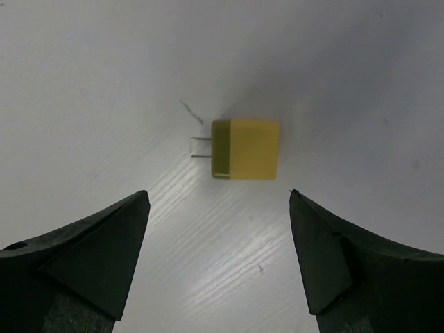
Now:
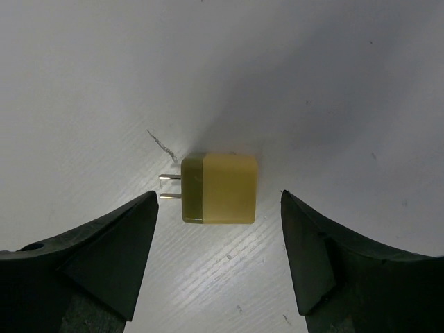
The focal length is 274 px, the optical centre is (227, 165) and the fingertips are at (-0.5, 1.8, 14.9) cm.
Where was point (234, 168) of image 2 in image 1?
[258, 129]
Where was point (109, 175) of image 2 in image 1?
[146, 141]
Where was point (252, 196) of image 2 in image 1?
[274, 155]
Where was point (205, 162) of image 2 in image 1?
[232, 126]
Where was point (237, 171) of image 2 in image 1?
[261, 132]
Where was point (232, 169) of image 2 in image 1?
[256, 130]
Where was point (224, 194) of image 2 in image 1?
[249, 152]
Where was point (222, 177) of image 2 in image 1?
[247, 137]
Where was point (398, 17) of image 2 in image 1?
out of view
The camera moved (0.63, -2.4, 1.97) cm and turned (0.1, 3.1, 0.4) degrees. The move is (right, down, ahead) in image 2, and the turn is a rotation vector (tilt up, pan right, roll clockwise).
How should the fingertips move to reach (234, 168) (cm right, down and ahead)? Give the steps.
Match in image 1: (258, 129)
Lens distortion: small
Corrected for the turn = (258, 129) rotated by (-0.1, -3.1, -0.4) degrees = (243, 129)
Disparity in y = 129 - 168 = -39 px
Pixels from centre = 129 - 165 = -36 px
Depth = (focal length * move down - pixels from centre * move ahead) / disparity = (274 * (-2.4) - (-36) * 1.97) / (-39) = (-657.6 - (-70.92)) / (-39) = -586.68 / (-39) = 15.0 cm
Right of the camera = (x - centre x) * depth / focal length = (234 - 227) * 15.0 / 274 = 0.4 cm
Down from the camera = (y - centre y) * depth / focal length = (168 - 165) * 15.0 / 274 = 0.2 cm
From the fingertips = (right, down, depth) - fingertips = (0.4, 0.2, 15.0) - (-0.5, 1.8, 14.9) = (0.9, -1.6, 0.1) cm
Between the fingers? maybe
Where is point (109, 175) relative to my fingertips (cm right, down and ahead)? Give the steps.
Match in image 1: (146, 141)
Lens distortion: small
Corrected for the turn = (146, 141) rotated by (-0.1, -3.1, -0.4) degrees = (129, 142)
Disparity in y = 142 - 175 = -33 px
Pixels from centre = 142 - 165 = -23 px
Depth = (focal length * move down - pixels from centre * move ahead) / disparity = (274 * (-2.4) - (-23) * 1.97) / (-33) = (-657.6 - (-45.31)) / (-33) = -612.29 / (-33) = 18.6 cm
Right of the camera = (x - centre x) * depth / focal length = (109 - 227) * 18.6 / 274 = -8.0 cm
Down from the camera = (y - centre y) * depth / focal length = (175 - 165) * 18.6 / 274 = 0.7 cm
From the fingertips = (right, down, depth) - fingertips = (-8.0, 0.7, 18.6) - (-0.5, 1.8, 14.9) = (-7.5, -1.1, 3.7) cm
Between the fingers? no
